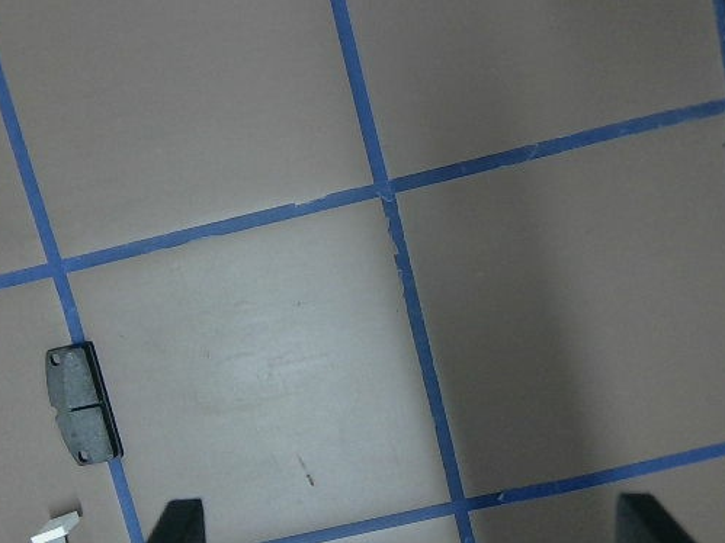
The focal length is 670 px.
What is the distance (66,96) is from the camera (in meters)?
0.461

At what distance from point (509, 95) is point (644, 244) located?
0.139m

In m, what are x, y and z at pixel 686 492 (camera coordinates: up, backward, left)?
(-0.160, -0.491, -0.234)

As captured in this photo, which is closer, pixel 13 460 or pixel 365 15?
pixel 365 15

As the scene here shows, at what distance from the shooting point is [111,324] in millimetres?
482

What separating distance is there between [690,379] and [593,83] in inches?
8.60

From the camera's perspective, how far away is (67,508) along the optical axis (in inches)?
19.75

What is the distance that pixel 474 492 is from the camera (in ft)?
1.621

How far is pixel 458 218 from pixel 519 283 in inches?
2.48

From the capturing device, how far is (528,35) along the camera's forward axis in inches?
17.67

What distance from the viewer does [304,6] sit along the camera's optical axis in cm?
44.9

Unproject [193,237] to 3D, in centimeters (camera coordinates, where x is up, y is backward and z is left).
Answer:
(2.4, -47.2, 11.9)

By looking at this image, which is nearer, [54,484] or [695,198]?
[695,198]

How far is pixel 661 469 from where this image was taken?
489 millimetres

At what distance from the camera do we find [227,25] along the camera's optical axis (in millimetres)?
452

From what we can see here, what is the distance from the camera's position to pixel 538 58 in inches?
17.74

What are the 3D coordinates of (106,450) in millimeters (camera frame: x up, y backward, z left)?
(-129, -484, 184)

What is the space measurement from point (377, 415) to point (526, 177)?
199 mm

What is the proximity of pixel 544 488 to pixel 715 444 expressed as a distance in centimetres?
12.6

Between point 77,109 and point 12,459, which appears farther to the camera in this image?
point 12,459

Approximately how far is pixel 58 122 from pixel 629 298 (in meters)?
0.414
